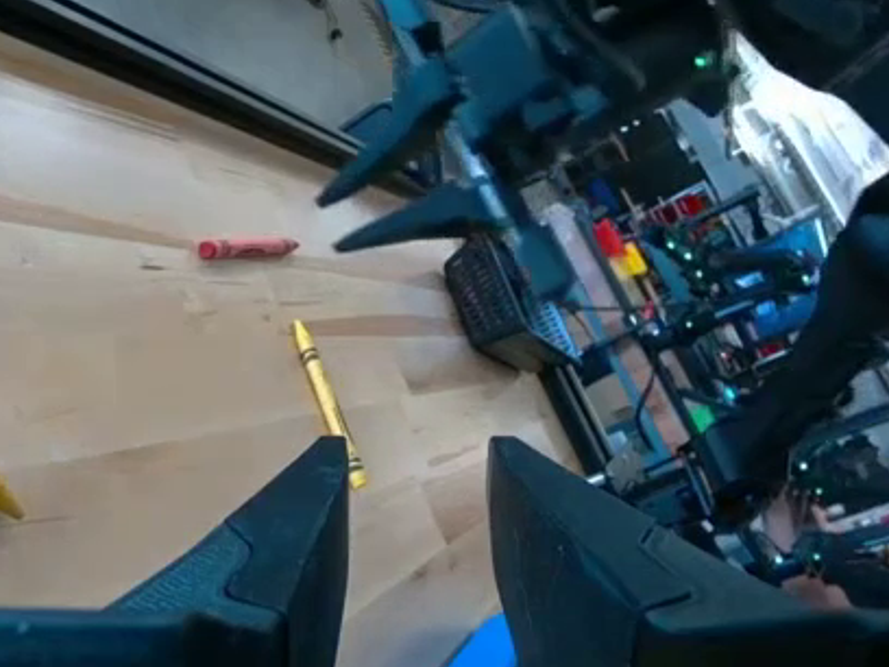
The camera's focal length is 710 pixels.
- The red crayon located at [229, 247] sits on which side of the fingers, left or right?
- The answer is left.
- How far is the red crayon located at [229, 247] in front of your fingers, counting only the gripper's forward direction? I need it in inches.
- Roughly 10.0 inches ahead of the tips.
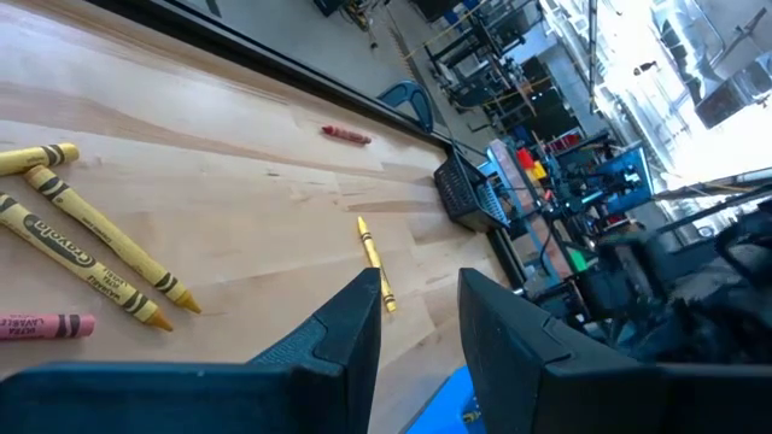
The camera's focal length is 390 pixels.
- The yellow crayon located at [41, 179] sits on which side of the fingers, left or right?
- The answer is left.
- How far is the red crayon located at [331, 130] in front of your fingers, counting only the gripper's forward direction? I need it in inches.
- Roughly 12.7 inches ahead of the tips.
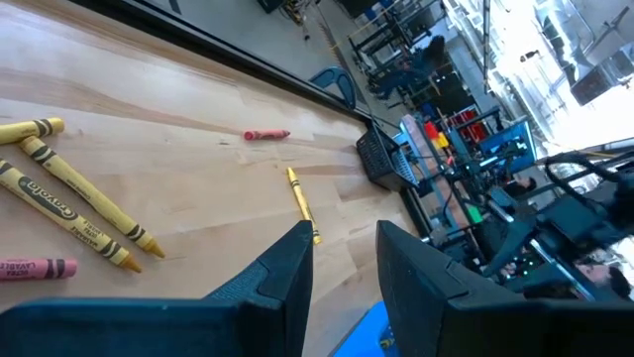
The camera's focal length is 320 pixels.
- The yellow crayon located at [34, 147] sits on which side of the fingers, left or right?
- The answer is left.
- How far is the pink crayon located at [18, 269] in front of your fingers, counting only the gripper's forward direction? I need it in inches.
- Roughly 0.7 inches ahead of the tips.
